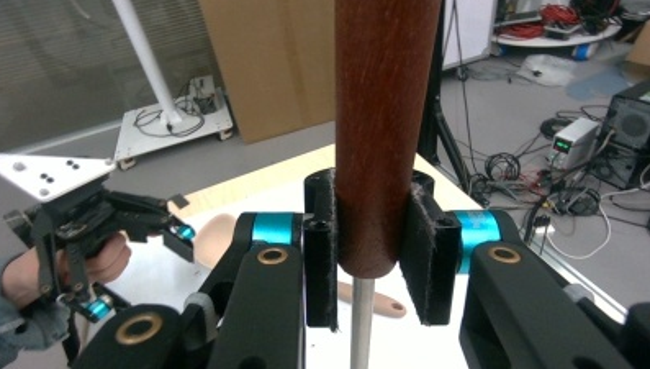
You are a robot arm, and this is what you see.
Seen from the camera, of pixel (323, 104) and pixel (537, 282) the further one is pixel (323, 104).
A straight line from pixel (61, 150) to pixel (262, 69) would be 152 centimeters long.
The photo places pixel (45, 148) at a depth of 237 centimeters.
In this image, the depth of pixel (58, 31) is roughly 211 centimeters.
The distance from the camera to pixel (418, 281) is 9 centimeters.
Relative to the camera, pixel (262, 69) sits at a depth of 185 centimeters.
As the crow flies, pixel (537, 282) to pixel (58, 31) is 277 centimeters.
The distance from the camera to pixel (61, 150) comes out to 232 centimeters.
